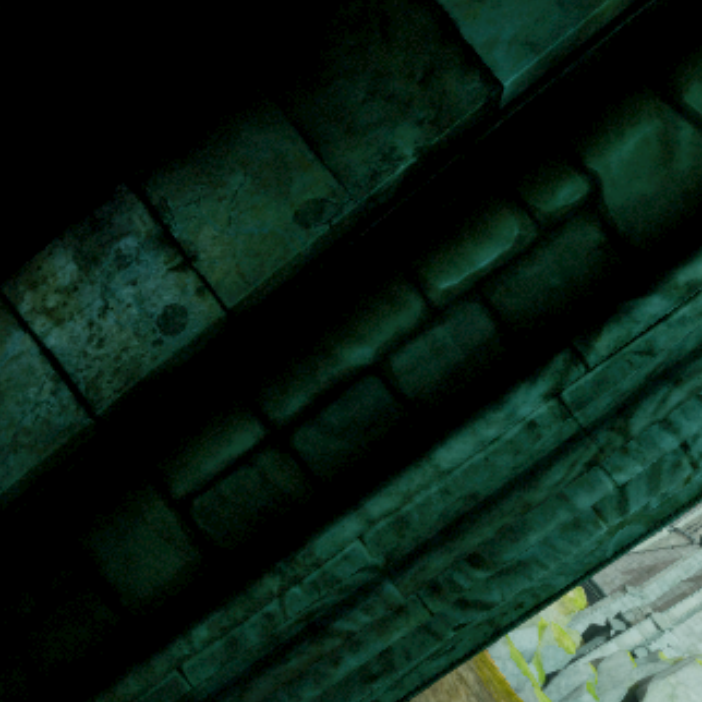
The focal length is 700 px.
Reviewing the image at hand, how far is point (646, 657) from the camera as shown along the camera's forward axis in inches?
1200

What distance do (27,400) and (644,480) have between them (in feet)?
4.67

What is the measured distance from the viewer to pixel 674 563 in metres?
35.6

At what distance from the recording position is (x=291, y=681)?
167 centimetres

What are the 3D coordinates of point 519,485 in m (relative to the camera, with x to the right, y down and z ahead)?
(0.36, 0.29, 1.51)

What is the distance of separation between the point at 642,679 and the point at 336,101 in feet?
109

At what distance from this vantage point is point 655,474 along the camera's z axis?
66.9 inches

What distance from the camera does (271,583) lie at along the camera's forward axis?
4.86 ft

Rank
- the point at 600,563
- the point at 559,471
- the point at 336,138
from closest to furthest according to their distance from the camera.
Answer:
the point at 336,138 → the point at 559,471 → the point at 600,563

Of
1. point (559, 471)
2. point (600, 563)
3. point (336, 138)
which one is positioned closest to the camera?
point (336, 138)

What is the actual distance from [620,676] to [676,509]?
106ft

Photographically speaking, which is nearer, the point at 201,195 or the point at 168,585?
the point at 201,195

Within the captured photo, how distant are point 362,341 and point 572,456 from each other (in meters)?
0.50

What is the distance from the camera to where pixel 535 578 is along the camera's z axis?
5.64ft

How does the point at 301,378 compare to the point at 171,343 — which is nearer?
the point at 171,343

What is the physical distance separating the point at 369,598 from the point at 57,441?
0.75 metres

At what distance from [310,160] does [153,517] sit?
2.81 ft

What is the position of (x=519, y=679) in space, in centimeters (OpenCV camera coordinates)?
(692, 1361, 2893)

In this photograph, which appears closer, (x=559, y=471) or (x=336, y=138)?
(x=336, y=138)

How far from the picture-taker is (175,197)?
4.65 ft

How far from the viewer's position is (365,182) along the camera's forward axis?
1.38 meters

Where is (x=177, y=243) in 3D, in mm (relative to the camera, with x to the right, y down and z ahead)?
(-358, -220, 1416)

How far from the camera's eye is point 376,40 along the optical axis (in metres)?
1.39
